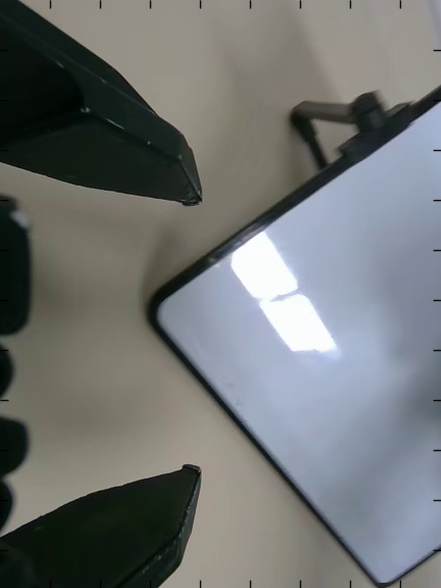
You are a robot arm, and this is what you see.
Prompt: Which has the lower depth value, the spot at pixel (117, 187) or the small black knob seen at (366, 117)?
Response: spot at pixel (117, 187)

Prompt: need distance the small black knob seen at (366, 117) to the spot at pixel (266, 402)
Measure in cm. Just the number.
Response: 13.5

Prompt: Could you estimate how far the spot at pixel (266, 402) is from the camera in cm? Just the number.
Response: 19.5

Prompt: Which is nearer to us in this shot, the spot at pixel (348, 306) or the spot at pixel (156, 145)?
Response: spot at pixel (156, 145)

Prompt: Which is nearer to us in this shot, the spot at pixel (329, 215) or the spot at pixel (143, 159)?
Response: spot at pixel (143, 159)

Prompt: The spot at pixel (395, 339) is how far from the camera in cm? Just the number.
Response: 20.0

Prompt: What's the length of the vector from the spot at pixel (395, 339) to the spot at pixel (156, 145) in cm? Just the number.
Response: 17.1

